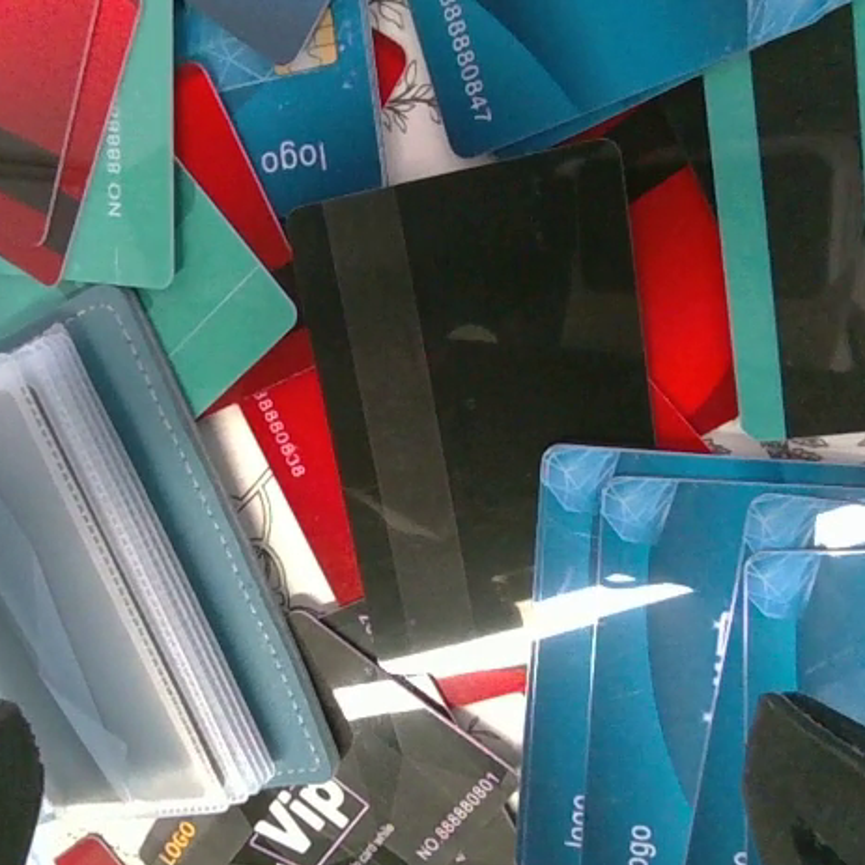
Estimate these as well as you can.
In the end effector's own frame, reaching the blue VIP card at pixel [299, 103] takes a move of 0.02 m to the left, 0.07 m up and 0.07 m forward.
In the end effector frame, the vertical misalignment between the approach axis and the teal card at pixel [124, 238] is 0.05 m up.
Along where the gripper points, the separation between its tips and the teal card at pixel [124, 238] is 0.07 m.
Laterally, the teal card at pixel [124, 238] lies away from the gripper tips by 0.05 m to the left.
